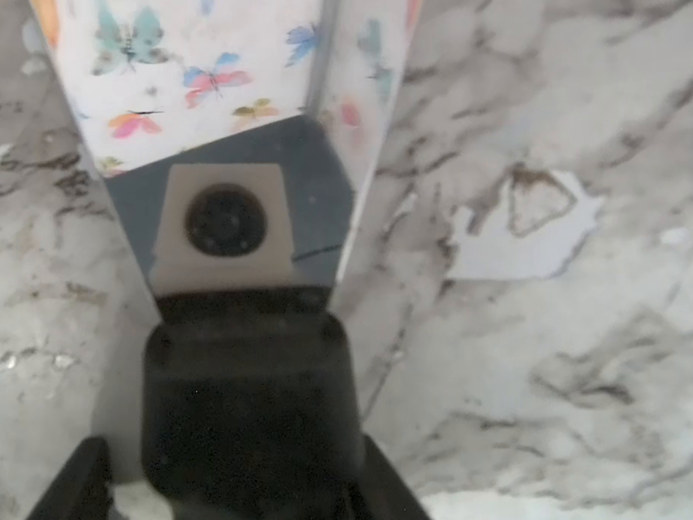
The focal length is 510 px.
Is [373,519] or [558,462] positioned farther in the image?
[558,462]

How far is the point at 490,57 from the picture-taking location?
8.1 cm

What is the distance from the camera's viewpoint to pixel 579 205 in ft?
0.313

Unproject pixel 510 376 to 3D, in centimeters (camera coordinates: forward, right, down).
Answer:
(10.7, 2.8, 1.9)

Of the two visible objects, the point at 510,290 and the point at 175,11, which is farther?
the point at 510,290

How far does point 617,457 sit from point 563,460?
11 mm

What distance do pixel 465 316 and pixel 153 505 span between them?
0.068 metres

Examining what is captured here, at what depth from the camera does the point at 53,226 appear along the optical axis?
0.072 m

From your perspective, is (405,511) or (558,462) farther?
(558,462)

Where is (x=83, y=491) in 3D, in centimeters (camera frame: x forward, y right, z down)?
(7.7, -4.1, 3.4)

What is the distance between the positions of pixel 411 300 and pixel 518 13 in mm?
45

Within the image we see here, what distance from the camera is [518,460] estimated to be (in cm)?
11.6

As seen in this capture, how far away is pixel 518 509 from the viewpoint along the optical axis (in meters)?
0.121

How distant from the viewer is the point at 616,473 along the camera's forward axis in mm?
123

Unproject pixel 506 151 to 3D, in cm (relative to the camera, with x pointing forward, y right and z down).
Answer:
(8.8, 2.4, -1.7)

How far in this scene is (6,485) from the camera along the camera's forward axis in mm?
89

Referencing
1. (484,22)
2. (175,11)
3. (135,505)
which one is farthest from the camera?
(135,505)

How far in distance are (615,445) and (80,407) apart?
10.2 centimetres

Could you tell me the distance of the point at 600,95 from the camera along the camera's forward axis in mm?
88

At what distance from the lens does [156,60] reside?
5.8 centimetres

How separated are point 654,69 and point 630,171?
0.015m

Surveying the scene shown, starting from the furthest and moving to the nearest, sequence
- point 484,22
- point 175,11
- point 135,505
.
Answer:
point 135,505 > point 484,22 > point 175,11
